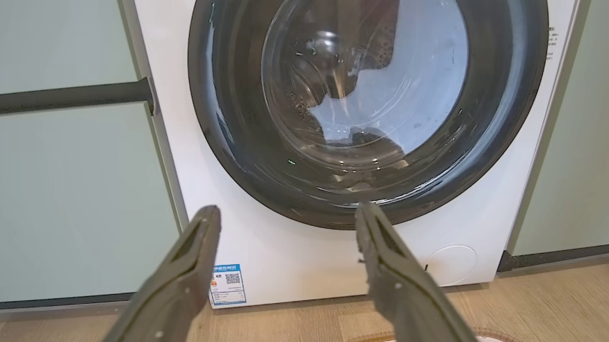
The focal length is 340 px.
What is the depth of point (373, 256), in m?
0.09
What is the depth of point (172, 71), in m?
0.46
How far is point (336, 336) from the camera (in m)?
0.66
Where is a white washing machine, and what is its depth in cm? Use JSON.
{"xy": [356, 47], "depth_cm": 48.3}
